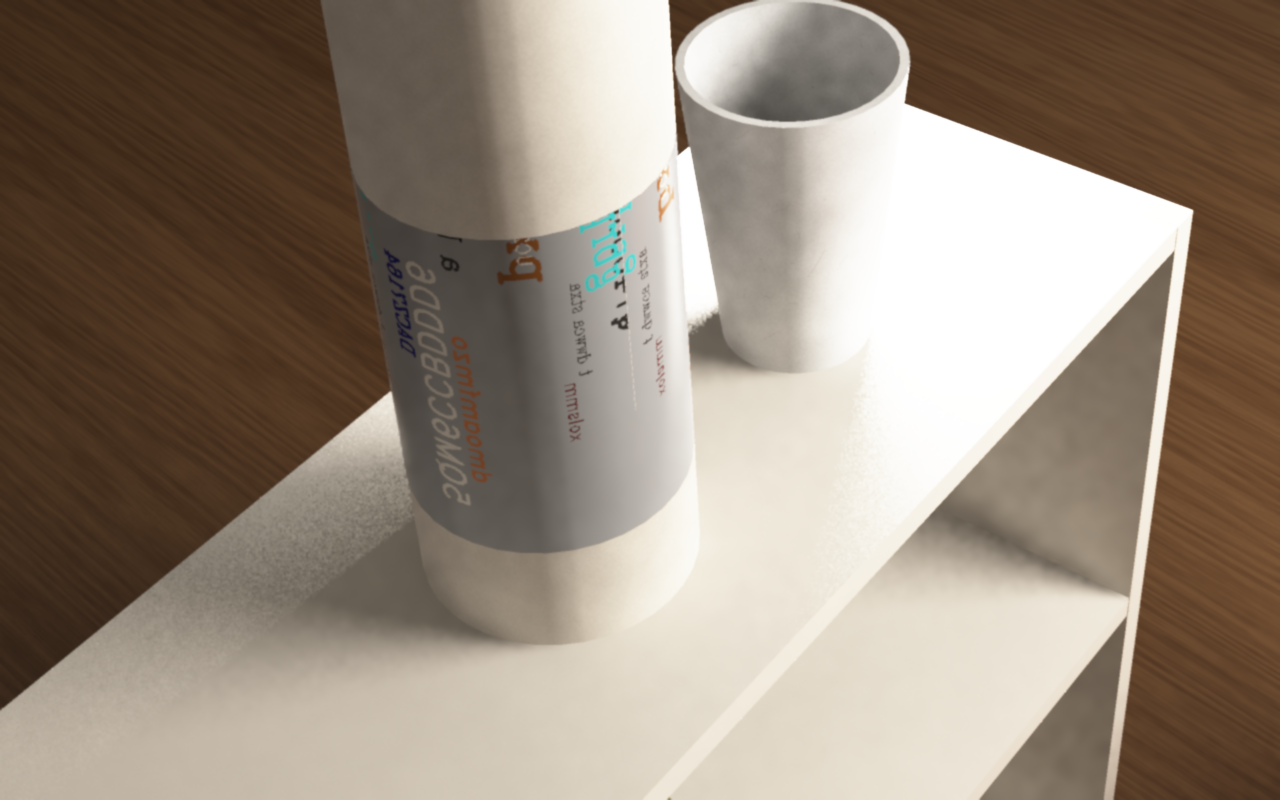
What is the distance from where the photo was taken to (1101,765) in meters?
1.01

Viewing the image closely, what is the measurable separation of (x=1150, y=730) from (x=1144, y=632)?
68 mm

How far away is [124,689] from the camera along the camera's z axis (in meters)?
0.67

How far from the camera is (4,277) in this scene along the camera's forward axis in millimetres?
1481

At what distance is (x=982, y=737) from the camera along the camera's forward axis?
2.890 ft

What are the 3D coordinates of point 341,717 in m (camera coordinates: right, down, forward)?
(-0.088, 0.094, 0.652)

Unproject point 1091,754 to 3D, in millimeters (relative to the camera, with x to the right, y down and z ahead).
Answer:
(206, 162, 1009)

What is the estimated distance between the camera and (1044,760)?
3.392ft

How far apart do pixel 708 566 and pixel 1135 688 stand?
540 millimetres

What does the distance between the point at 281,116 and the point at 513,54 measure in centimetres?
110.7

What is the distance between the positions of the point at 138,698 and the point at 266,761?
0.161ft

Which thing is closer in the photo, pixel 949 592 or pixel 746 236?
pixel 746 236

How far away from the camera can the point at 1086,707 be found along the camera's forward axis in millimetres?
991

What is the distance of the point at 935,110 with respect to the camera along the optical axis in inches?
61.42

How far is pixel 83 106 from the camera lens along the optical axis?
162.8 centimetres

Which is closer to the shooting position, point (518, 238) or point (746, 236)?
point (518, 238)

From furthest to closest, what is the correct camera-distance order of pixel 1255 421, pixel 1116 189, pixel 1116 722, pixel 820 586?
pixel 1255 421 > pixel 1116 722 > pixel 1116 189 > pixel 820 586
